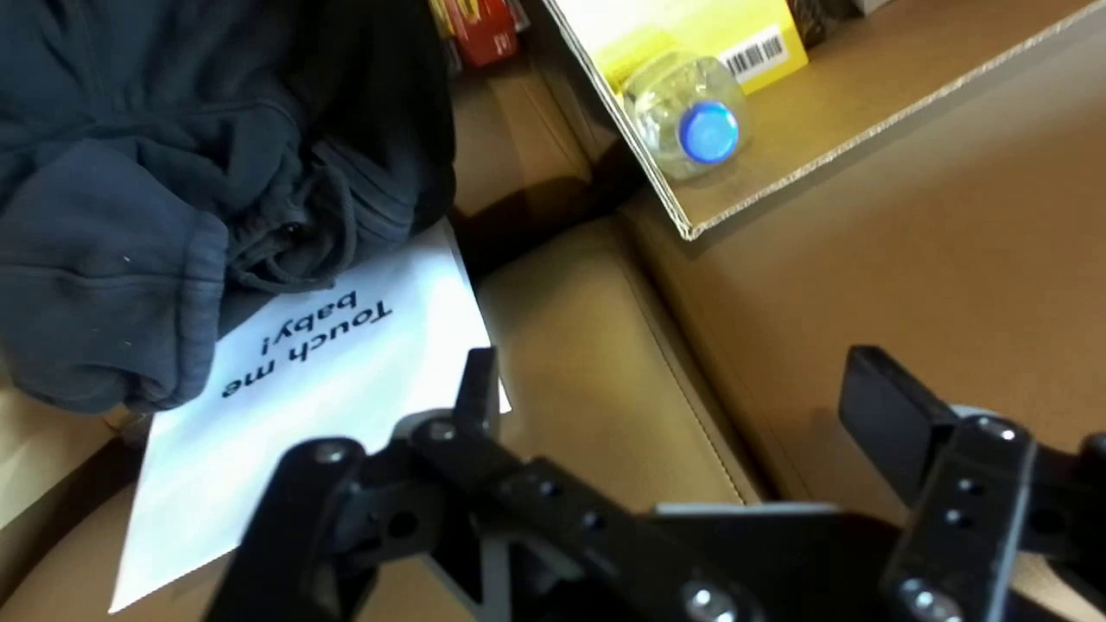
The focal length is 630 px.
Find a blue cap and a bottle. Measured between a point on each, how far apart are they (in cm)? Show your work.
Blue cap: at (708, 123), depth ≈ 39.8 cm
Bottle: at (681, 92), depth ≈ 41.0 cm
Difference in the image plane ≈ 2.9 cm
Depth difference = 41.0 - 39.8 = 1.2 cm
Total distance = √(difference in the image plane² + depth difference²) = √(2.9² + 1.2²) = 3.1 cm
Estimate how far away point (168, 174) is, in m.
0.39
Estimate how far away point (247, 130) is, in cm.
40.1
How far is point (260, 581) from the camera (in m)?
0.08
